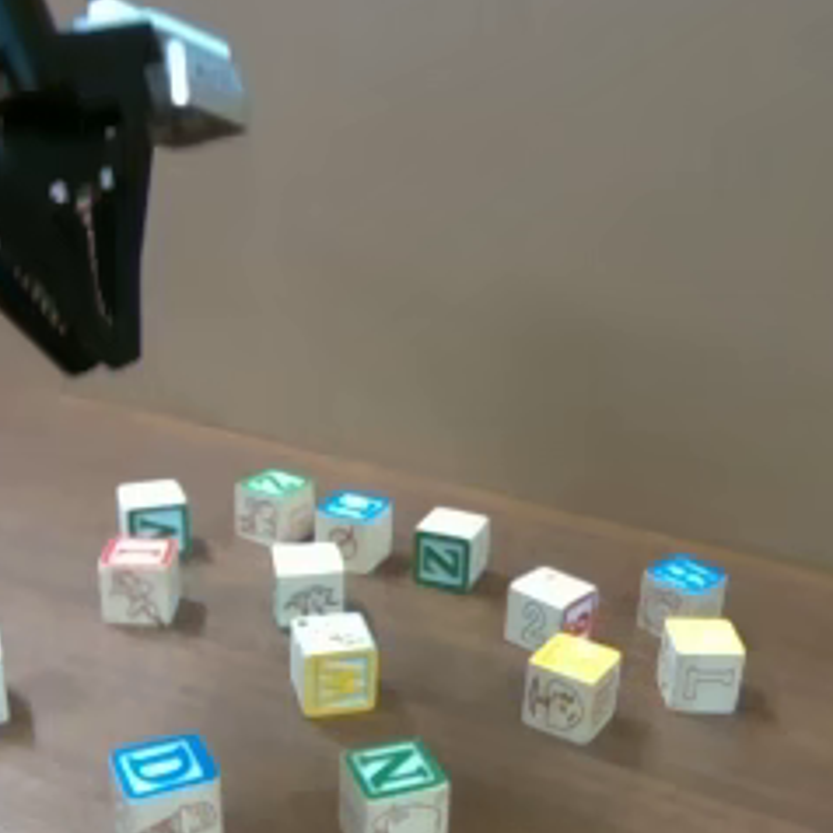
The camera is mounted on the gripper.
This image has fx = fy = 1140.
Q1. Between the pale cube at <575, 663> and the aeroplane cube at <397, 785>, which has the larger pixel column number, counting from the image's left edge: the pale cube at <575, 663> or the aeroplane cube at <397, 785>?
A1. The pale cube

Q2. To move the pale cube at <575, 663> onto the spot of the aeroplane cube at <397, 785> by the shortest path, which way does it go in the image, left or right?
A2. Left

